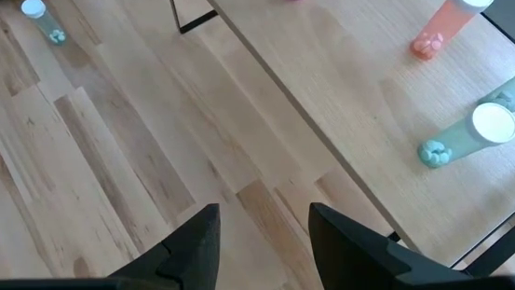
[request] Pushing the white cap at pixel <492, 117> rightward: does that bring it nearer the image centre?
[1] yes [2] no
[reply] [2]
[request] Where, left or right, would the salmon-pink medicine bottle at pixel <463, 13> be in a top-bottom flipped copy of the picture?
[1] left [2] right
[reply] [2]
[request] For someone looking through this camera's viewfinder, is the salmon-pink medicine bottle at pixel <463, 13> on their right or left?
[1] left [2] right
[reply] [2]
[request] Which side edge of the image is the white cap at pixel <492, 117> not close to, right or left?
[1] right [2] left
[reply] [2]
